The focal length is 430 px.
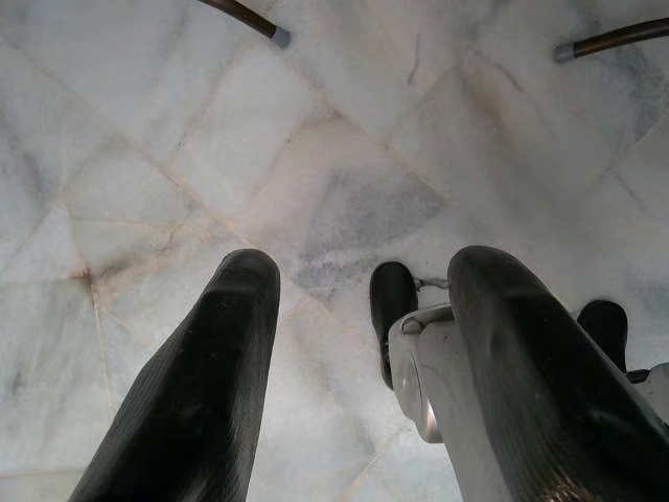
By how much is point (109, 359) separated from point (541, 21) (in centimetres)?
86.0

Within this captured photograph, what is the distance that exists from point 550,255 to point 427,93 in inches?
12.16

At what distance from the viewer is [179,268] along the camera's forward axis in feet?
2.22

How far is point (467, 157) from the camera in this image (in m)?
0.64

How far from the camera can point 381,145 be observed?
0.65 m

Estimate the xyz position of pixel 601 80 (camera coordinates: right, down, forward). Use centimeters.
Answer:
(40.0, -25.5, 63.0)

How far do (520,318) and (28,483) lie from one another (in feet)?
3.00

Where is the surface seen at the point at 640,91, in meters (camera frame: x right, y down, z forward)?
(0.456, -0.236, 0.627)

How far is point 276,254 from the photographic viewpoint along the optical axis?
0.66 metres

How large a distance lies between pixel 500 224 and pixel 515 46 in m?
0.27

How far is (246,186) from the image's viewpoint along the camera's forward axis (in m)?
0.67

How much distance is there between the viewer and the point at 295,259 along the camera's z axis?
66.1 centimetres

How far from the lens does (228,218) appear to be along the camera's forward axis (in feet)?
2.19

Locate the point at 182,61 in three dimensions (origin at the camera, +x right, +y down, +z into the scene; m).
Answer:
(-0.242, -0.299, 0.670)

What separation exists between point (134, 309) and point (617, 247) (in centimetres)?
75.6

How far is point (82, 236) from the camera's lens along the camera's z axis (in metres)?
0.69

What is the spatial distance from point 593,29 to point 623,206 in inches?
10.56

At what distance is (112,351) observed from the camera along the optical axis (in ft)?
2.26
